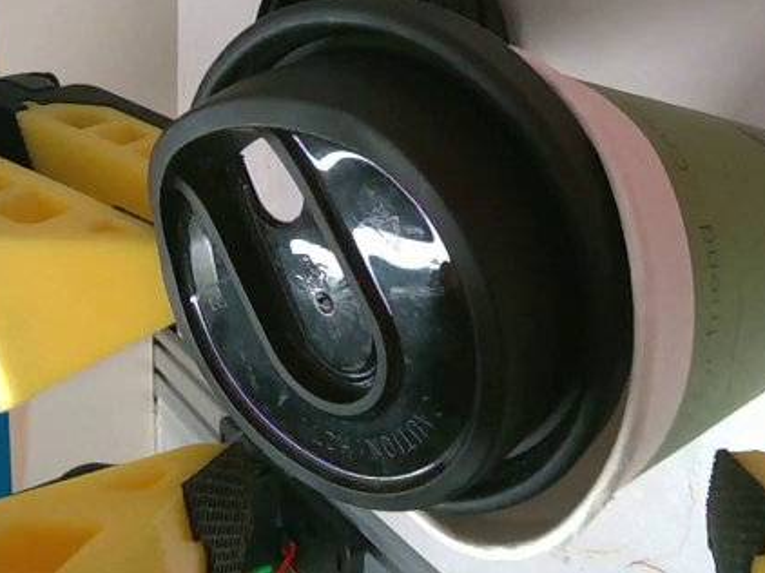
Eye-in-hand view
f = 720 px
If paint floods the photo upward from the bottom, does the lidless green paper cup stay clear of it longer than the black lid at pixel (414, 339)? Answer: yes
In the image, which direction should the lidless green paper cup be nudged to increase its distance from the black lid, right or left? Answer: right
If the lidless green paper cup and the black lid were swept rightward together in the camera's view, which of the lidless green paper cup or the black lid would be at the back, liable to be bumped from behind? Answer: the black lid
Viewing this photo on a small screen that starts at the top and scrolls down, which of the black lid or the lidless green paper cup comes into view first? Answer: the lidless green paper cup
